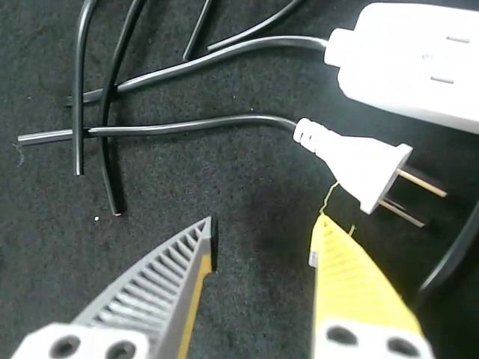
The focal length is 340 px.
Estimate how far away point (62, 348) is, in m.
0.069
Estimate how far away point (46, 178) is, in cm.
17.7
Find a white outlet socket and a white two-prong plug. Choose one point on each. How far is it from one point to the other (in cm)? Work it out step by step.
White outlet socket: at (419, 60), depth ≈ 10.2 cm
White two-prong plug: at (359, 164), depth ≈ 11.2 cm
Offset in the image plane ≈ 3.4 cm
Depth offset = 11.2 − 10.2 = 1.0 cm
Total distance = √(offset in the image plane² + depth offset²) = √(3.4² + 1.0²) = 3.5 cm
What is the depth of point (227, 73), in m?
0.144
